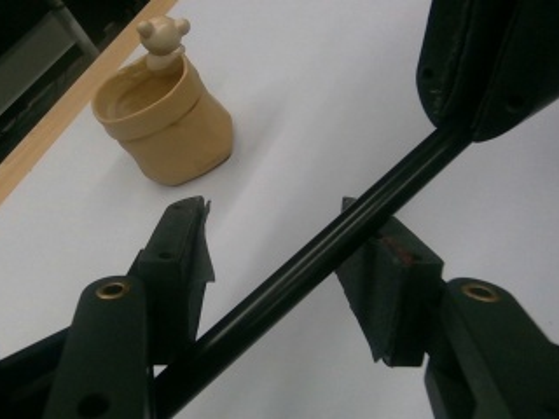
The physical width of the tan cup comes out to 7 cm.
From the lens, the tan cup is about 25 cm away.
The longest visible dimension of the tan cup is 10 cm.
